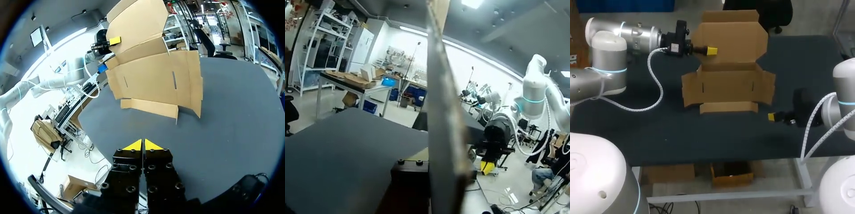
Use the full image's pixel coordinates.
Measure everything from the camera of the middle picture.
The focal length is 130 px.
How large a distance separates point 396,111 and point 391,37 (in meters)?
3.048

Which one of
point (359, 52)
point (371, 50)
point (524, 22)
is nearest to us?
point (524, 22)

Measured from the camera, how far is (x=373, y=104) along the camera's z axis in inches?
84.35

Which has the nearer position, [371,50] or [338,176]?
[338,176]

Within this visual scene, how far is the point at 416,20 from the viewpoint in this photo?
3.892 metres

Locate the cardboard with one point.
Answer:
(444,123)

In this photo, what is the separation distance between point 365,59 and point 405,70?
1.532 metres

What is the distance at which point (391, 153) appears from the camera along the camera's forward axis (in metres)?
0.465

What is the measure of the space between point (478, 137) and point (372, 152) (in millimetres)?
1074

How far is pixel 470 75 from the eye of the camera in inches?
186.57

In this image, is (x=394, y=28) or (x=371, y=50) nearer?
(x=371, y=50)

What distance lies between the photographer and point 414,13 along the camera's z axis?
3.804m

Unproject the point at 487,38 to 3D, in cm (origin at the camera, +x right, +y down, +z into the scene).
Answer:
(194.0, -223.5, 354.6)

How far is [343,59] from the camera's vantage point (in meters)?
2.866

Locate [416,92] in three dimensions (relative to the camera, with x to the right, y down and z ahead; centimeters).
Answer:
(-34.0, -45.7, 418.9)

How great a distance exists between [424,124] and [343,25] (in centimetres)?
304.2

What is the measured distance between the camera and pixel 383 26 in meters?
3.793

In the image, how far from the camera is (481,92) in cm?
209.8
